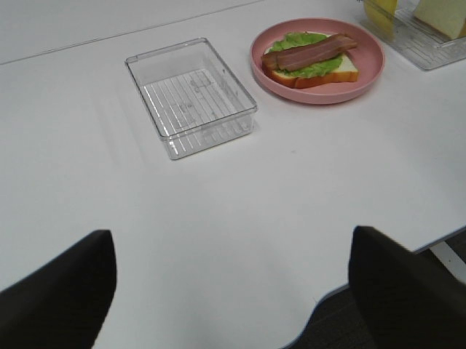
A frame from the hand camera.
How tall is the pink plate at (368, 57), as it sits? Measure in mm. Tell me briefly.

I'd say 32mm.

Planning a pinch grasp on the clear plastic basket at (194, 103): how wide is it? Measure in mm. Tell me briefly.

Somewhere near 136mm.

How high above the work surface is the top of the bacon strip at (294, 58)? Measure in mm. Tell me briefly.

Its top is 42mm up.

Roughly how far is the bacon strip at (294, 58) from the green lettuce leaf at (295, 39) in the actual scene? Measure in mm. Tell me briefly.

Best guess: 64mm.

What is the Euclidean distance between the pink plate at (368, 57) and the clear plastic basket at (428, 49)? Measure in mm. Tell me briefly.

Best guess: 86mm.

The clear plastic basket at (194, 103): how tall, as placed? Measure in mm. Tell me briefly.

Its top is 48mm up.

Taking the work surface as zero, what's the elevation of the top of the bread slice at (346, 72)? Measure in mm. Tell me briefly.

Its top is 25mm up.

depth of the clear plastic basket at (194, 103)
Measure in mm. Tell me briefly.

The depth is 547mm.

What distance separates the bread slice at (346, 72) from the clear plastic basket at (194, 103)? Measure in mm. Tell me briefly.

My estimate is 236mm.

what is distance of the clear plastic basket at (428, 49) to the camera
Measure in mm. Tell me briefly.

I'd say 561mm.

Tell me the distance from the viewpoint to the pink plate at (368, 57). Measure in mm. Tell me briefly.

582mm from the camera.

